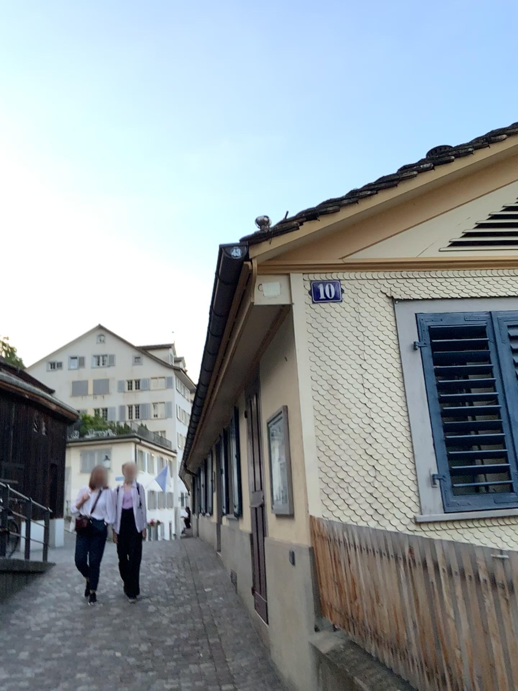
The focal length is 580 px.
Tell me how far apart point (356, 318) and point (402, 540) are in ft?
6.26

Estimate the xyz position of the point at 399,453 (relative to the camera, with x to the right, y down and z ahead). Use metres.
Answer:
(0.88, 0.71, 3.57)

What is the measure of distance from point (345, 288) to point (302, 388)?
0.77 m

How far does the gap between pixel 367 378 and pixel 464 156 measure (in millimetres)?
1689

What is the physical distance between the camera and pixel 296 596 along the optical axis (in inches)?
135

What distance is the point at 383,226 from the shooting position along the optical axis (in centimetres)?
402

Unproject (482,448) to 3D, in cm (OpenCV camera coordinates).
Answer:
(146, 71, 373)

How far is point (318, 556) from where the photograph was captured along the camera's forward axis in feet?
10.6

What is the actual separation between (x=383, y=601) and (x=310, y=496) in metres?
1.11

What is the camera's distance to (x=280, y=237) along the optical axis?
3736 millimetres

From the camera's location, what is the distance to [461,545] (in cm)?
175

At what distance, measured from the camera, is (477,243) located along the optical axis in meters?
3.99

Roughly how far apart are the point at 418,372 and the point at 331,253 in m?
0.98

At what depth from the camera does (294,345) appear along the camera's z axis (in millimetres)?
3695

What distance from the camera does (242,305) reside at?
4180 millimetres

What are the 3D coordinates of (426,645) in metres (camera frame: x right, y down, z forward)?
(0.57, 1.04, 1.96)

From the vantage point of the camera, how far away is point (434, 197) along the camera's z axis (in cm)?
412
